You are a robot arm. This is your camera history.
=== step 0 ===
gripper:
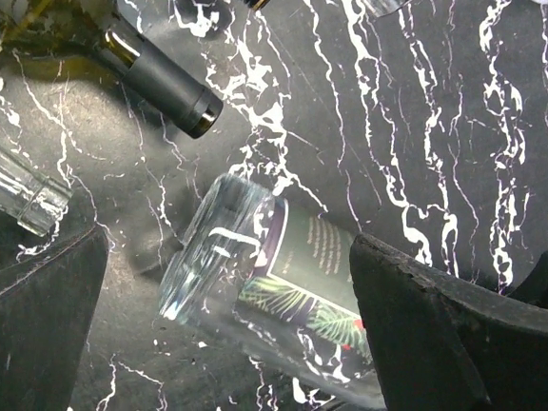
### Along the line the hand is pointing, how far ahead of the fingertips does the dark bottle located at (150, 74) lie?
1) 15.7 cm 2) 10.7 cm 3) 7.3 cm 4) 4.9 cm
2

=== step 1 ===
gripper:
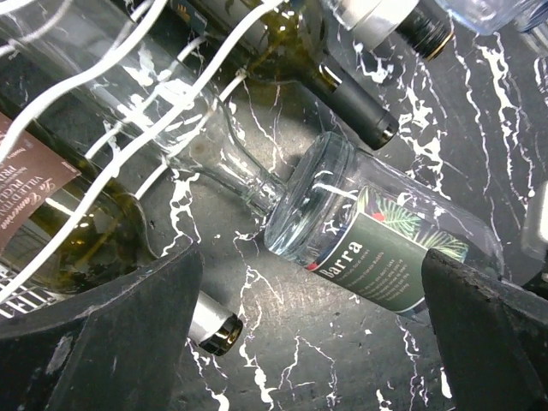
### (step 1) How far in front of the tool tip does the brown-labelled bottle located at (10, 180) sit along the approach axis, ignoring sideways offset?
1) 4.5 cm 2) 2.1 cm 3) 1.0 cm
1

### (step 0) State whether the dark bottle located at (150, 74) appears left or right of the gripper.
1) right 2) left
2

